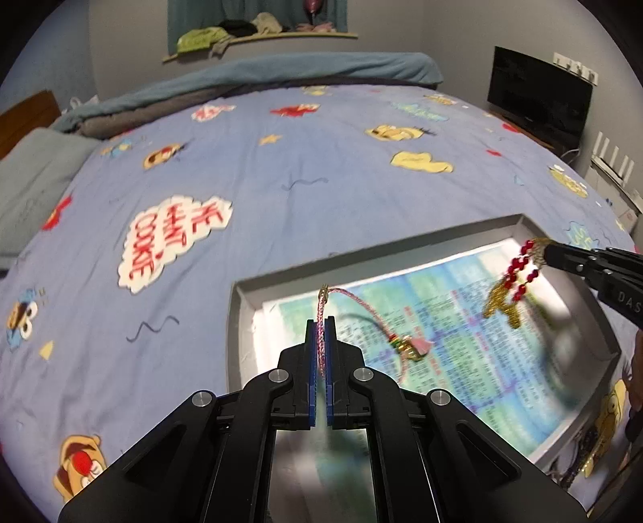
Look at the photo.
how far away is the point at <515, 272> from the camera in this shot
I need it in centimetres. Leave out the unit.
17.5
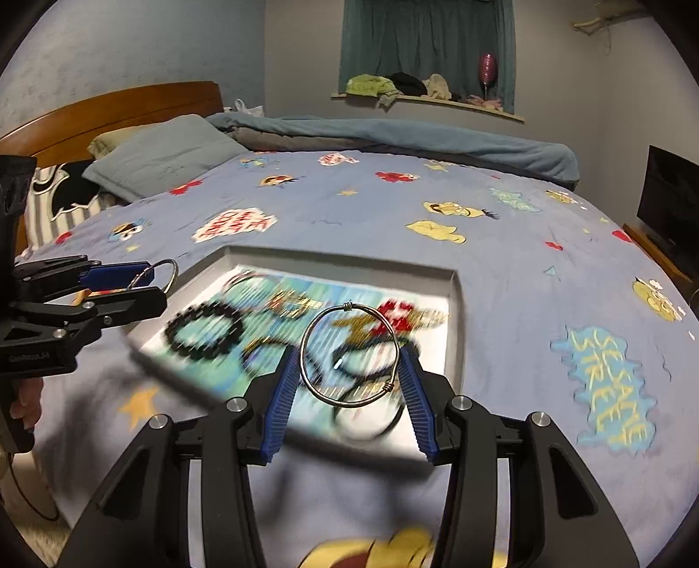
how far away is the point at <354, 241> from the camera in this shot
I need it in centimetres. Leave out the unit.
39.3
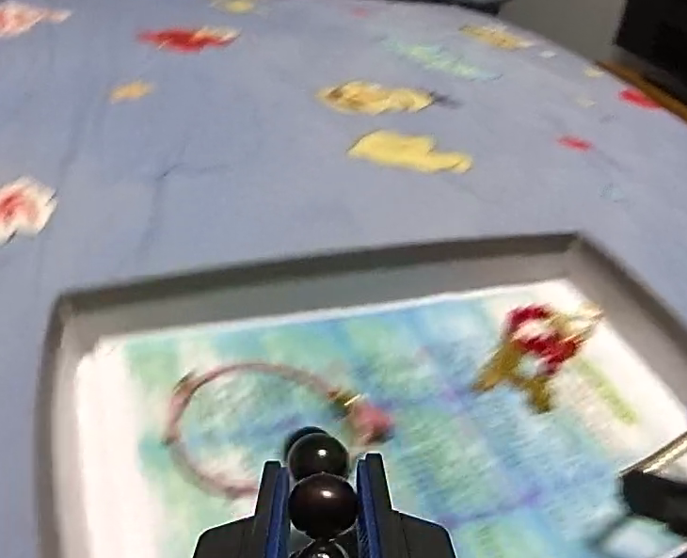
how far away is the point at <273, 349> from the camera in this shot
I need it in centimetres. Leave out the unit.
26.5
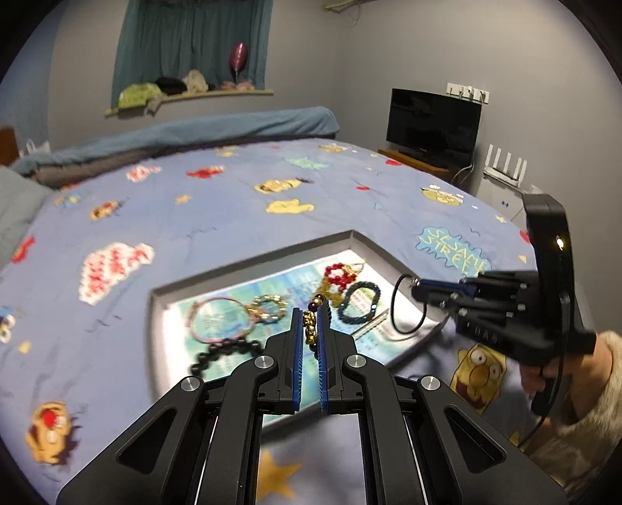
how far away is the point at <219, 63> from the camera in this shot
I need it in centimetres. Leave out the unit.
190.1
